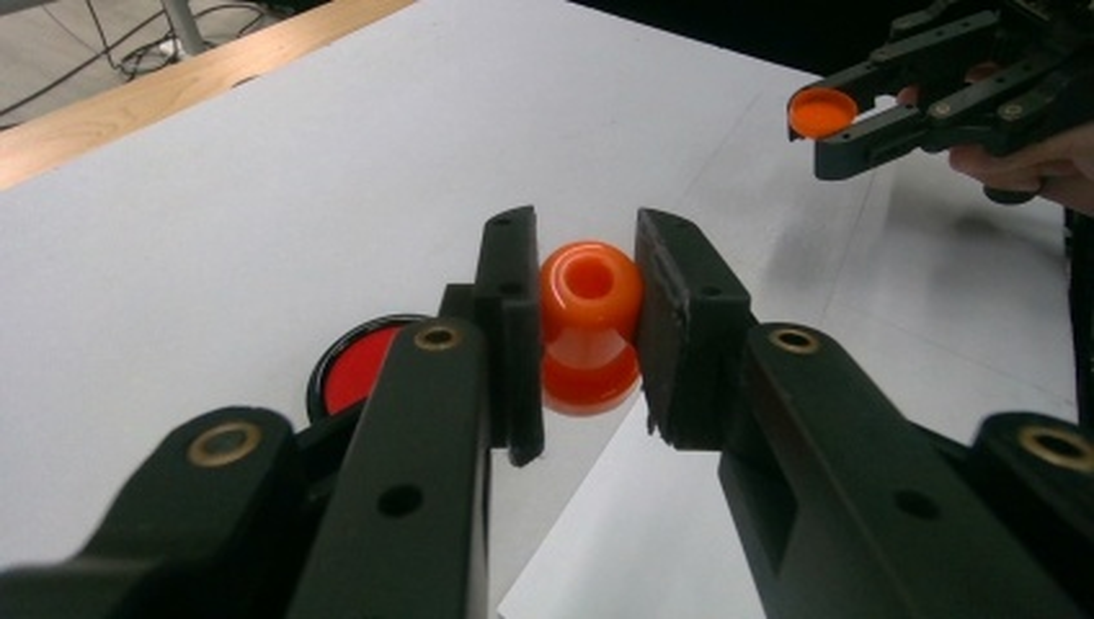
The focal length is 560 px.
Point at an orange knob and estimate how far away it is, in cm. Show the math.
Position in the image: (589, 279)
Edge pixels: (590, 243), (590, 413)
Size in pixels = 413 − 243 = 170 px
Actual size ≈ 3.3 cm
Depth = focal length × actual size / size in pixels = 560 × 3.3 / 170 = 10.9 cm
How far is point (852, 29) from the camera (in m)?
0.474
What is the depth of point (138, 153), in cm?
31.6
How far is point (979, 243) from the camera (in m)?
0.315
